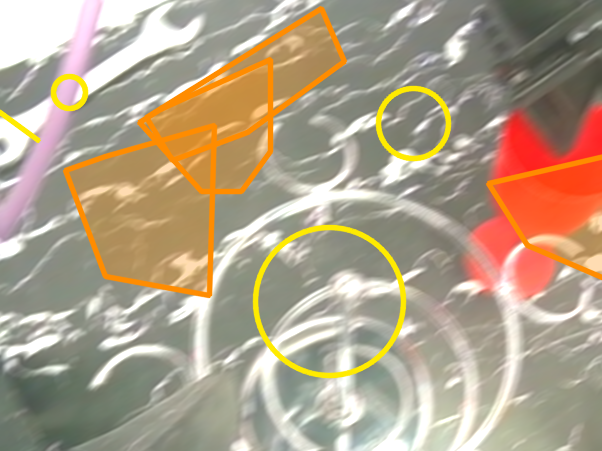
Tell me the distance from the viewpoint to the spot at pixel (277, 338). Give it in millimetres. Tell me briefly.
578 millimetres from the camera.

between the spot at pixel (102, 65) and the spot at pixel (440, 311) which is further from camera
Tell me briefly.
My answer is the spot at pixel (102, 65).

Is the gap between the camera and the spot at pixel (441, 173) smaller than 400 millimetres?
No

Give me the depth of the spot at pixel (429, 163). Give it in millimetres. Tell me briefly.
Its depth is about 648 millimetres.

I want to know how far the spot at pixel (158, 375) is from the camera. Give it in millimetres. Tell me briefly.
572 millimetres or so.

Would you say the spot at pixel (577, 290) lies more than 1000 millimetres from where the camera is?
No

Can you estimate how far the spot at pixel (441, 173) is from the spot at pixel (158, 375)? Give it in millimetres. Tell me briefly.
Straight line: 289 millimetres.

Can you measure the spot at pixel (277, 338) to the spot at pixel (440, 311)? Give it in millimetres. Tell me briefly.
Around 132 millimetres, point to point.

